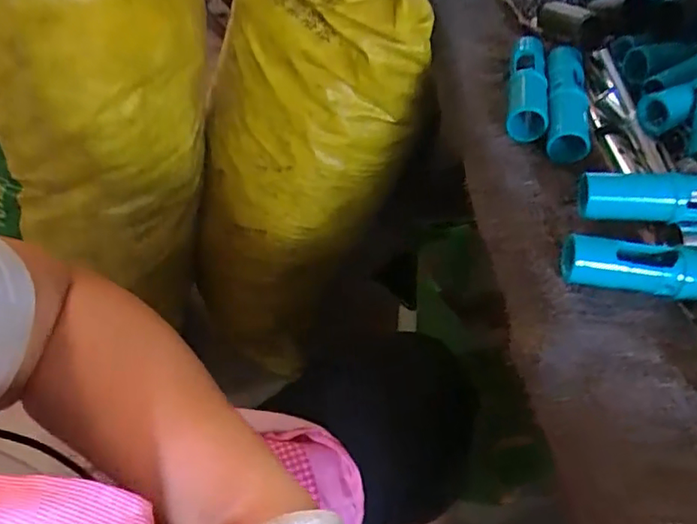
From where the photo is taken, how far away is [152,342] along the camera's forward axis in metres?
0.321

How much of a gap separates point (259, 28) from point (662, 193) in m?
0.486

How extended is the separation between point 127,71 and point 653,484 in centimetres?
53.5

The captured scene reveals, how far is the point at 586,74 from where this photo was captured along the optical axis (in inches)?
18.91

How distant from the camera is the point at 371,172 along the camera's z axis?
68.1 centimetres

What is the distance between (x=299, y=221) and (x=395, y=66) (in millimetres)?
248

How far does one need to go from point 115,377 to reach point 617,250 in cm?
29.6

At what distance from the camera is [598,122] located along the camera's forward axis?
46.4 cm

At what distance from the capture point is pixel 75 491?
0.206m

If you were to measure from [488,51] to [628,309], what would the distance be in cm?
32.7

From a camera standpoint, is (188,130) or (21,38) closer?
(21,38)

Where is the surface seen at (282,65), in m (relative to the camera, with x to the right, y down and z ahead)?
(-0.077, -0.230, 0.647)

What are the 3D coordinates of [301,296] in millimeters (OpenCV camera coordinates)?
(-70, 51, 836)

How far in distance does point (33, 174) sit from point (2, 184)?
43 mm

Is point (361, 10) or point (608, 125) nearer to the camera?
point (608, 125)

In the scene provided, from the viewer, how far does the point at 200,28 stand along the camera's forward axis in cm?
64.7

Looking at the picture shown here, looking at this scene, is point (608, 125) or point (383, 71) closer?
point (608, 125)

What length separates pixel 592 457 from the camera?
0.297 meters

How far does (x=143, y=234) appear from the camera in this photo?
74.5 centimetres

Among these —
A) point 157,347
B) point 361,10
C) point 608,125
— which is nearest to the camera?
point 157,347

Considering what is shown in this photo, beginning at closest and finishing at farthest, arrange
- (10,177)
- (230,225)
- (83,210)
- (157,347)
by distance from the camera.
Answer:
(157,347) < (10,177) < (83,210) < (230,225)

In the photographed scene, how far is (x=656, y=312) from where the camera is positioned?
33.3 centimetres

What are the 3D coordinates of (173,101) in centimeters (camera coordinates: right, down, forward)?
(-21.1, -19.3, 66.8)
